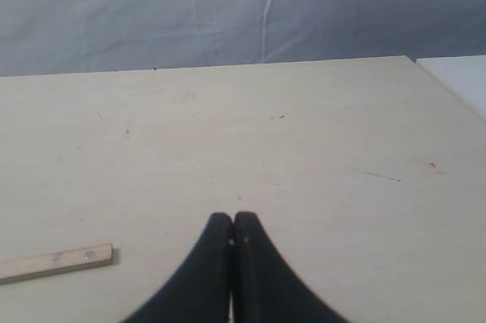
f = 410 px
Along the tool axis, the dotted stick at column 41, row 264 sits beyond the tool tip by 7.1 inches.
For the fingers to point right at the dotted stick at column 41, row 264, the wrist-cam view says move down.
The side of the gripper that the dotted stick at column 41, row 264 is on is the left.
